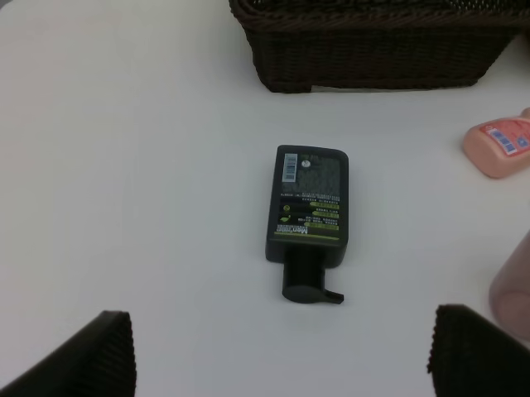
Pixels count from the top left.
> how much sideways and how much vertical for the gripper to target the dark brown basket at pixel <373, 50>
Right: 3.8 inches / up: 0.8 inches.
> What's the forward offset of the pink bottle at pixel <501, 148> from the fingertips along the tool axis?
12.8 inches.
> Is the pink bottle at pixel <501, 148> left or right of the gripper, and by how much?
Right: 8.0 inches.
> The pump bottle at pixel <308, 208> closer than 30 inches to the fingertips? (yes/no)
Yes.
